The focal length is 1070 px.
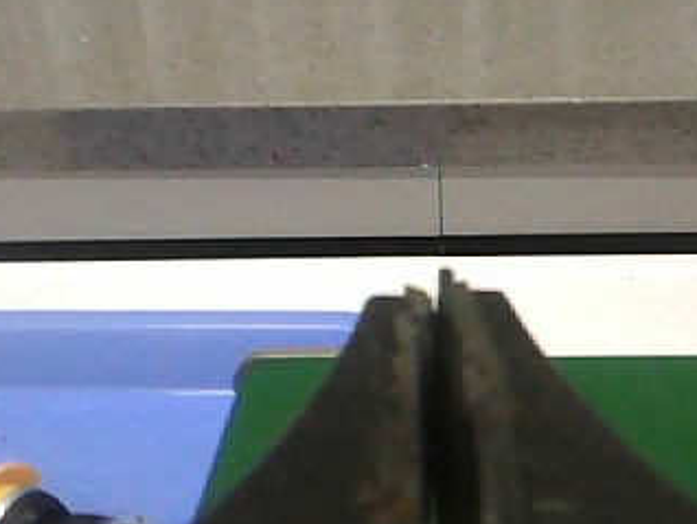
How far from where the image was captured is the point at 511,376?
0.094 meters

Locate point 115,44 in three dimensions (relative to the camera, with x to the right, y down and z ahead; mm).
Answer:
(-146, -136, 675)

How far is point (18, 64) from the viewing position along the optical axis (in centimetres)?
65.3

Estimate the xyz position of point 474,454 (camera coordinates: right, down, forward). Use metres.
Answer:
(0.010, 0.015, 0.086)

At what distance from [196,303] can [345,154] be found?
0.367 feet

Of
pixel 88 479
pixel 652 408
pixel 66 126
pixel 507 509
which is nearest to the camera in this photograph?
pixel 507 509

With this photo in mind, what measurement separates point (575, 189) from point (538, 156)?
0.100 ft

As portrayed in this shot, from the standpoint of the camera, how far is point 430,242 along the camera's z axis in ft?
2.032

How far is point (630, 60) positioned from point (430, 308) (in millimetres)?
515

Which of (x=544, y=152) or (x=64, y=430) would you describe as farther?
(x=544, y=152)

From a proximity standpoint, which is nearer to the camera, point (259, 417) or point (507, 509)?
point (507, 509)

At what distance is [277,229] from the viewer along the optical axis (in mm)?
623

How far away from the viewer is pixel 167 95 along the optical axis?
596 millimetres

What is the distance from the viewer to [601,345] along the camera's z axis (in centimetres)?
52.6

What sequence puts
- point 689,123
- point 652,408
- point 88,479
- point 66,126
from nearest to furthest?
1. point 652,408
2. point 88,479
3. point 689,123
4. point 66,126

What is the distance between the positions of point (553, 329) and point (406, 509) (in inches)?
18.71

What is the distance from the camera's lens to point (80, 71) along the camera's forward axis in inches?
25.02

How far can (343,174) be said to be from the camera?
595 millimetres

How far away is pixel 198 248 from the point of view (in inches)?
25.02

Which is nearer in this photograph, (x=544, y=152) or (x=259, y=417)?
(x=259, y=417)

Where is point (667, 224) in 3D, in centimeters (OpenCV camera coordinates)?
(17.9, -2.0, 59.5)

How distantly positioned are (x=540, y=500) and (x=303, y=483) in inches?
0.65

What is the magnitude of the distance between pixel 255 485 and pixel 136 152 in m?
0.538
